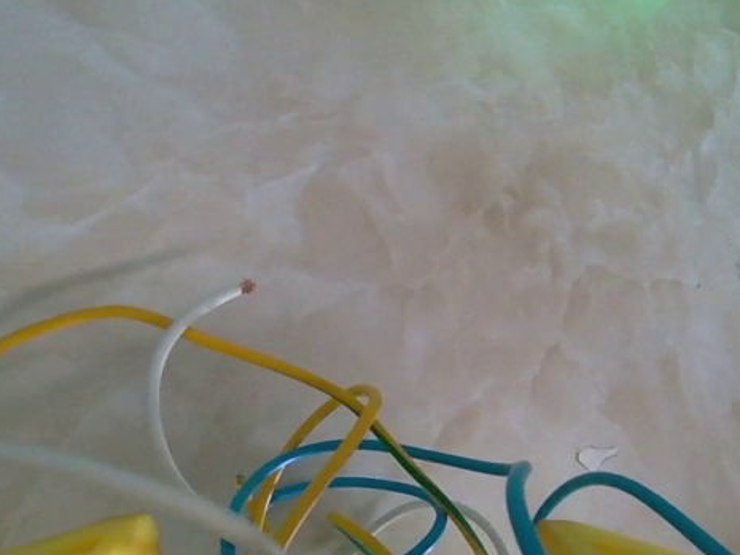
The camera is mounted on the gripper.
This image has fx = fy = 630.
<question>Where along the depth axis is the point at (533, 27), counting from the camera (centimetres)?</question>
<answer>20.5 centimetres</answer>
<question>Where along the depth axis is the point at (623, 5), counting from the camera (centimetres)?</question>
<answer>24.5 centimetres</answer>
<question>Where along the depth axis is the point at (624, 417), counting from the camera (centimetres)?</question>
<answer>17.2 centimetres</answer>
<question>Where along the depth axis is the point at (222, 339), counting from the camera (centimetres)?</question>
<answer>11.3 centimetres</answer>
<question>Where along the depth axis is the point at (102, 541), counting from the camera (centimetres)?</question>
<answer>7.8 centimetres</answer>
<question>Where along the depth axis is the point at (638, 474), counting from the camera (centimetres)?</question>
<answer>16.9 centimetres</answer>
